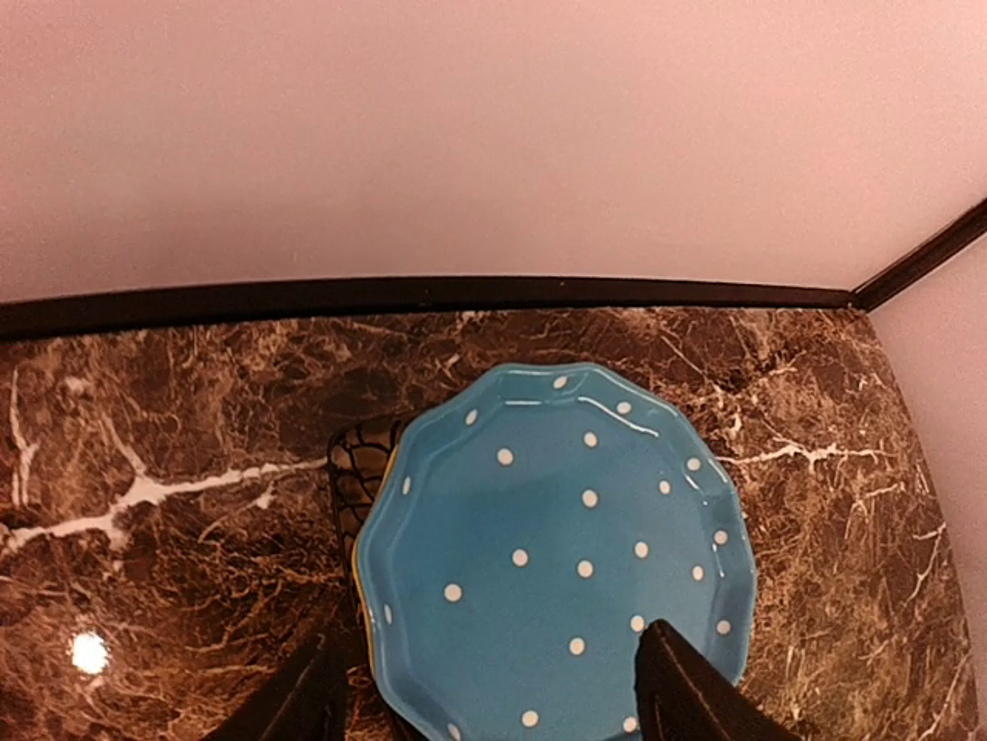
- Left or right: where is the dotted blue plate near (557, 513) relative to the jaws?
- The dotted blue plate near (557, 513)? right.
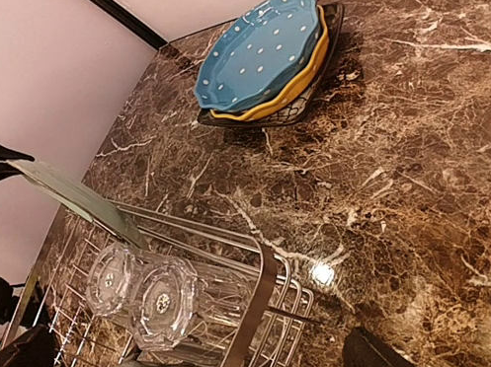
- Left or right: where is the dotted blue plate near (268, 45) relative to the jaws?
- The dotted blue plate near (268, 45)? right.
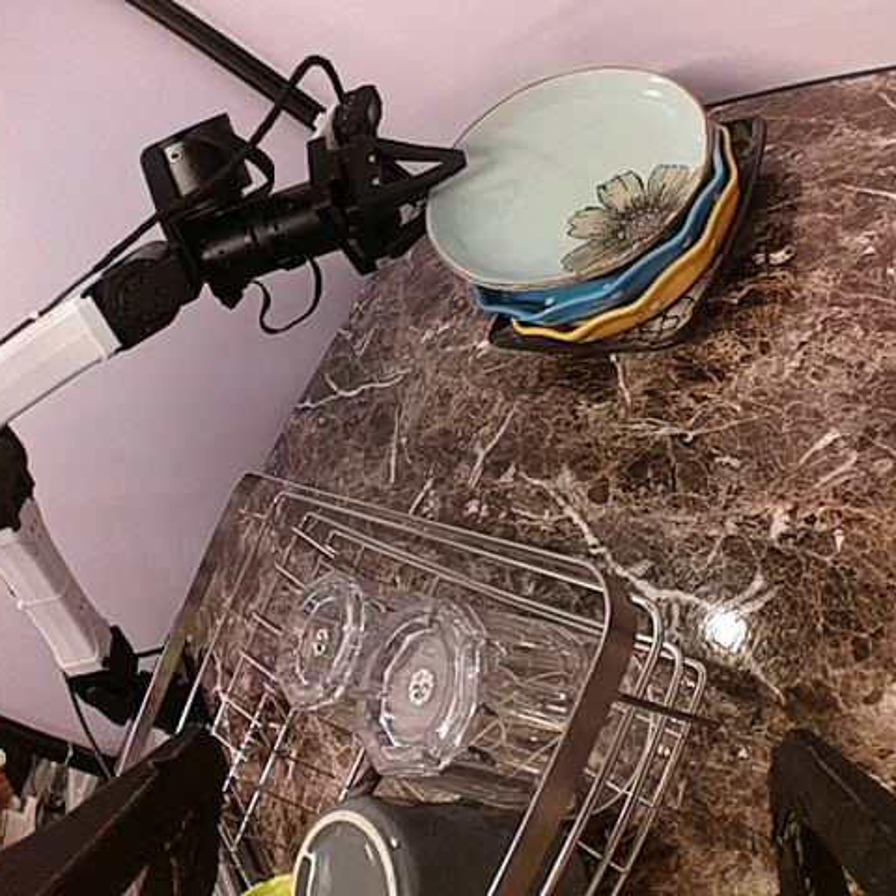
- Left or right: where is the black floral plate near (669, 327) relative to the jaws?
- The black floral plate near (669, 327)? right.
